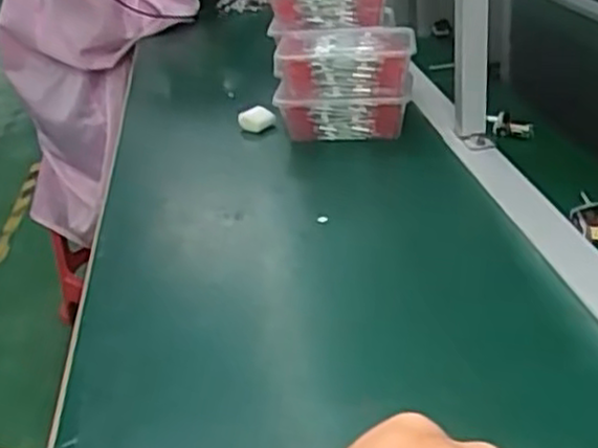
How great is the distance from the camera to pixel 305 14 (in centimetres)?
94.2

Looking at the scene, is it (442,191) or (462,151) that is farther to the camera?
(462,151)

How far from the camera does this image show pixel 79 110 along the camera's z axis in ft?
5.010

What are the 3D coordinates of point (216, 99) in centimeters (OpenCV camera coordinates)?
(-12.1, -18.4, 112.8)

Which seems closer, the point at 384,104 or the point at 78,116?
the point at 384,104

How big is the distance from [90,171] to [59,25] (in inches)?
12.33

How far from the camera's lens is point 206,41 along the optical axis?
140.2 cm

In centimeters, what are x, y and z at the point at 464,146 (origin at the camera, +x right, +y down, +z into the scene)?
(19.3, -9.1, 86.1)

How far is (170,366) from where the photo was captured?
1.941 ft

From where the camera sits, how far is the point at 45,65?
1.501m

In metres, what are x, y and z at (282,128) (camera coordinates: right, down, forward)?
(-0.020, -0.120, 0.941)

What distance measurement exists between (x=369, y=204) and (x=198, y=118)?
0.414 meters

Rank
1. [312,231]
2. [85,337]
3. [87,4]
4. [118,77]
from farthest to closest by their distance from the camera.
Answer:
[118,77] → [87,4] → [312,231] → [85,337]

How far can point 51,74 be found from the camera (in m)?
1.508

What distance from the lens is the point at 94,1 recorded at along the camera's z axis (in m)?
1.377

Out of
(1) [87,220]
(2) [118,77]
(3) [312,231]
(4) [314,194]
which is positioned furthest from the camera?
(1) [87,220]

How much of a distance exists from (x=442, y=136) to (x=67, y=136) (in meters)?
0.928

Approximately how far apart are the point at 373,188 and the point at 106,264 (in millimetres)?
282

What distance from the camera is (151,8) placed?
4.577 ft

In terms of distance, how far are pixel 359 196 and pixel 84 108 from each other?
904 millimetres

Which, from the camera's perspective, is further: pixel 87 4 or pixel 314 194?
pixel 87 4

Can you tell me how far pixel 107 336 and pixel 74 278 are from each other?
128.0 centimetres

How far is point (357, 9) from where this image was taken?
0.928m
